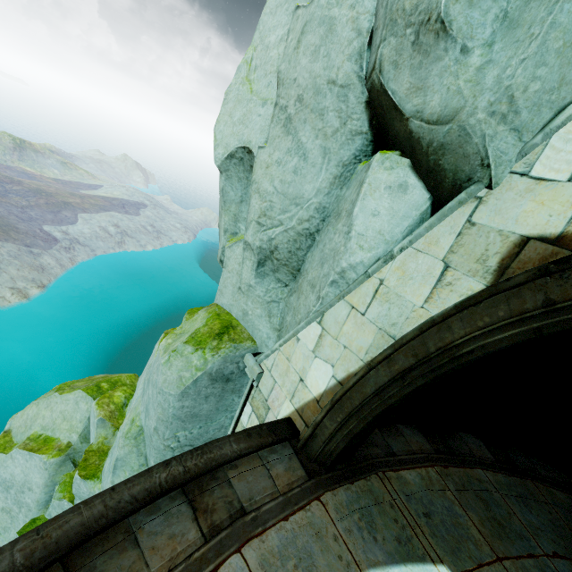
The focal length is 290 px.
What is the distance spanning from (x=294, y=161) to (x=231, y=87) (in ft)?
10.8

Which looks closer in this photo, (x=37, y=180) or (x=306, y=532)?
(x=306, y=532)

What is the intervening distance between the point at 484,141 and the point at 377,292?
150 centimetres

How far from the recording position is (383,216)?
2934mm

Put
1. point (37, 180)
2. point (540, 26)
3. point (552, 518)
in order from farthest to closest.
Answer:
1. point (37, 180)
2. point (552, 518)
3. point (540, 26)

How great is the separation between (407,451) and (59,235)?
4276 centimetres

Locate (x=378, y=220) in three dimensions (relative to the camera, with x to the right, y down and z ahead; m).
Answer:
(0.95, -0.68, 2.95)

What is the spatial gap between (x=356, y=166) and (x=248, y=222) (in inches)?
79.0

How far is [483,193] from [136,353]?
3622cm

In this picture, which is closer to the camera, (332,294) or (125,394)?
(332,294)

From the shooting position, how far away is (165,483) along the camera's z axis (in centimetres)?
259

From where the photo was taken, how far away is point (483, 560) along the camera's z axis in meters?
3.12

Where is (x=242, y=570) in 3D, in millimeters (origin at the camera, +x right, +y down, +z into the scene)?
(-350, 2300, 2311)

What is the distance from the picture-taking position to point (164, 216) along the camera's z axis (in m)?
55.7

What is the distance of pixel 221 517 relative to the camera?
2.58m

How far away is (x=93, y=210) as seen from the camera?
137 ft

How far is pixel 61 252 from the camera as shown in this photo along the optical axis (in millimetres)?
32781

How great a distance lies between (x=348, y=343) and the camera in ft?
10.5

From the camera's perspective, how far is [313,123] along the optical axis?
3.64 meters

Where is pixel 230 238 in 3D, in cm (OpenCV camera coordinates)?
(-119, -102, 611)

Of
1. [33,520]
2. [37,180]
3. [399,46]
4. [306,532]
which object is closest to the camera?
[399,46]

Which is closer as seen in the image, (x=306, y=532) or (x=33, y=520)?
(x=306, y=532)

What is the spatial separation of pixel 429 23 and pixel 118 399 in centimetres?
957
